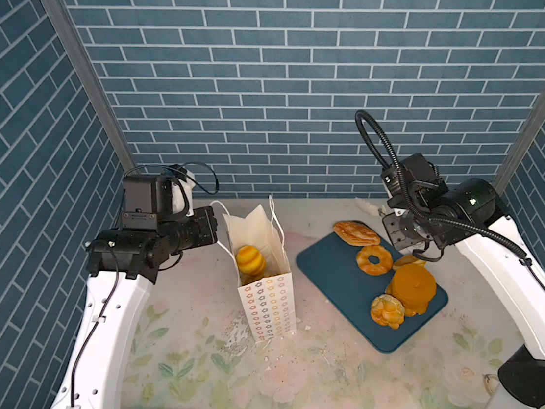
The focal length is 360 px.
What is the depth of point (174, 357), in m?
0.898
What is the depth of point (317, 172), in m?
1.204
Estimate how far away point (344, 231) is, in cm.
109.4
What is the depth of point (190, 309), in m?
0.980
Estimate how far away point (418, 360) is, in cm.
89.2
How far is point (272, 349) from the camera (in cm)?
90.6
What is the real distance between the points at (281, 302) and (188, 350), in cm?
30.1
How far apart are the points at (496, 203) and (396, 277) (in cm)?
49.0
